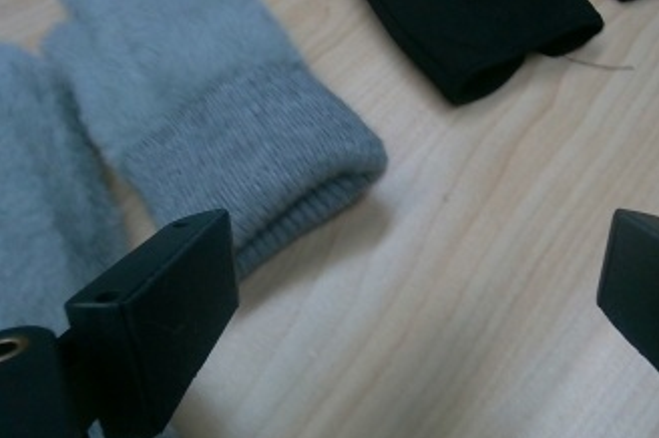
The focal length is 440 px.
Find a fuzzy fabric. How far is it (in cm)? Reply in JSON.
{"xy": [222, 131], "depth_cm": 15.5}
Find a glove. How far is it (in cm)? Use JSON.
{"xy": [469, 39], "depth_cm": 19.7}
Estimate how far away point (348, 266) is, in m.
0.167
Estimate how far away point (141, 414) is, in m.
0.064
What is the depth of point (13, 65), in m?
0.172
